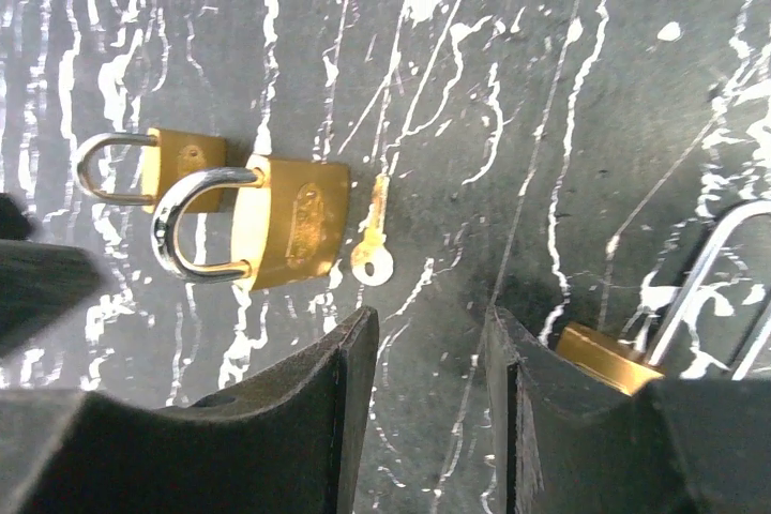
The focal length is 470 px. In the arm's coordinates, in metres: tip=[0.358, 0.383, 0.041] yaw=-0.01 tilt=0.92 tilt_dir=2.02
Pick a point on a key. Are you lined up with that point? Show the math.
Key: at (372, 259)
Going straight down, the gripper lands at: (461, 306)
Gap right in the picture ≈ -0.039 m
Gap up in the picture ≈ 0.016 m
Picture right, in the arm's axes = (cos(yaw), sin(yaw)) = (cos(-0.01), sin(-0.01)) = (1.000, -0.010)
Picture up, in the arm's axes = (-sin(yaw), cos(yaw)) = (0.010, 1.000)
Move = gap right × picture right + gap up × picture up = -0.039 × (1.000, -0.010) + 0.016 × (0.010, 1.000) = (-0.039, 0.016) m
New position = tip + move = (0.358, 0.383) + (-0.039, 0.016) = (0.319, 0.399) m
Distance to move = √((-0.039)² + 0.016²) = 0.042 m
Lined up (within 0.02 m)? 0.042 ≥ 0.02, so no
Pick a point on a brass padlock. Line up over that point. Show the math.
Brass padlock: at (293, 192)
Going straight down, the gripper lands at: (461, 306)
Gap right in the picture ≈ -0.049 m
Gap up in the picture ≈ 0.042 m
Picture right, in the arm's axes = (cos(yaw), sin(yaw)) = (cos(-0.01), sin(-0.01)) = (1.000, -0.010)
Picture up, in the arm's axes = (-sin(yaw), cos(yaw)) = (0.010, 1.000)
Move = gap right × picture right + gap up × picture up = -0.049 × (1.000, -0.010) + 0.042 × (0.010, 1.000) = (-0.049, 0.042) m
New position = tip + move = (0.358, 0.383) + (-0.049, 0.042) = (0.309, 0.425) m
Distance to move = √((-0.049)² + 0.042²) = 0.065 m
Lined up before the move (within 0.02 m)? 0.065 ≥ 0.02, so no
